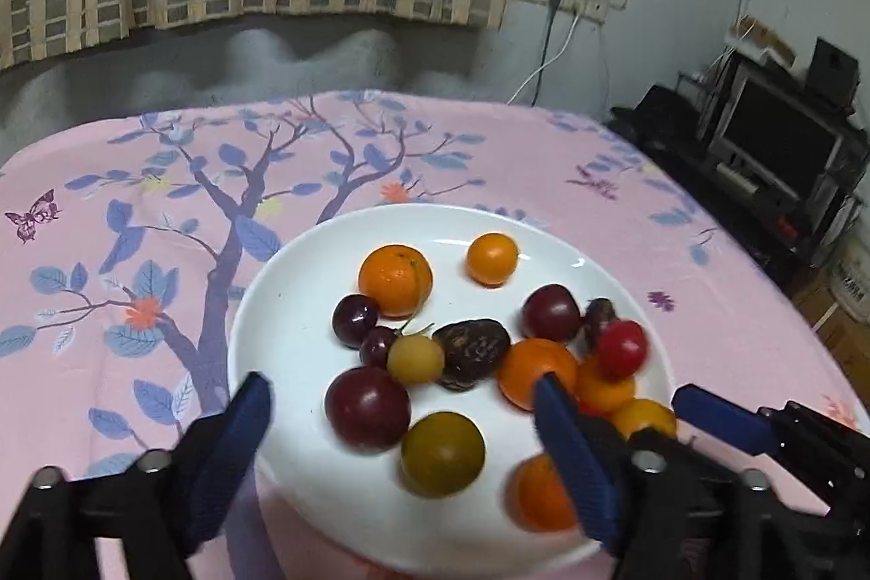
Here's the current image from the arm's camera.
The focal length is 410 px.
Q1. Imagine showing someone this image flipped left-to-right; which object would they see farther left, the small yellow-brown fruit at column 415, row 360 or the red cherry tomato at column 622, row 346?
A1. the red cherry tomato

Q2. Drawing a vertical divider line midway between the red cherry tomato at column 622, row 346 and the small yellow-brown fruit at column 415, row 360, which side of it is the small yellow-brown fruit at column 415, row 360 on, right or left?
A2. left

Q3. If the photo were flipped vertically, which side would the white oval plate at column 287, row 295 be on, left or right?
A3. left

